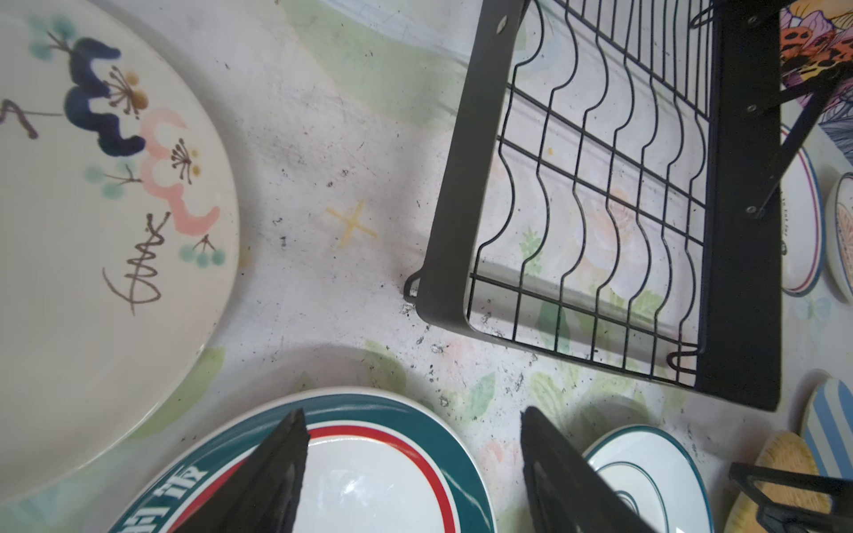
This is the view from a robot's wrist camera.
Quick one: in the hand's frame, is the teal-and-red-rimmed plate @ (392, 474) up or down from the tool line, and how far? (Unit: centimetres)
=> 10.0 centimetres down
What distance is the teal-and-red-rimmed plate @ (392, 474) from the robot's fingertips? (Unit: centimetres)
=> About 11.0 centimetres
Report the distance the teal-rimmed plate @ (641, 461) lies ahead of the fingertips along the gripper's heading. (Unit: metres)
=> About 0.088 metres
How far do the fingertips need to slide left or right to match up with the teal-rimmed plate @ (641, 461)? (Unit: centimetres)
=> 19.1 centimetres to the right
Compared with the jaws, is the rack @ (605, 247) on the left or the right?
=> Right
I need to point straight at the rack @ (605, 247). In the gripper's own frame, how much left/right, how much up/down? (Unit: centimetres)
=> 16.7 centimetres to the right, 2.1 centimetres down
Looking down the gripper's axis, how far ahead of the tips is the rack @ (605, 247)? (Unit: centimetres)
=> About 17.0 centimetres
